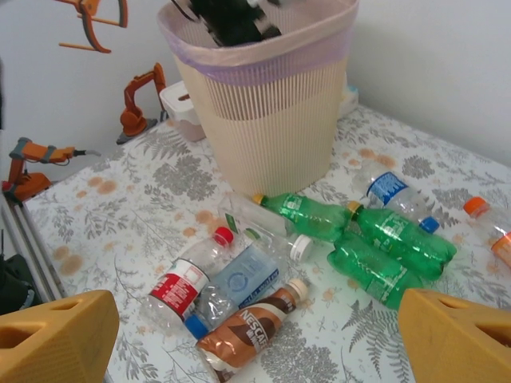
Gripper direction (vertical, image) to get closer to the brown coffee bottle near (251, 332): down.
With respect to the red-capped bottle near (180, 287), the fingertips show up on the right side of the frame.
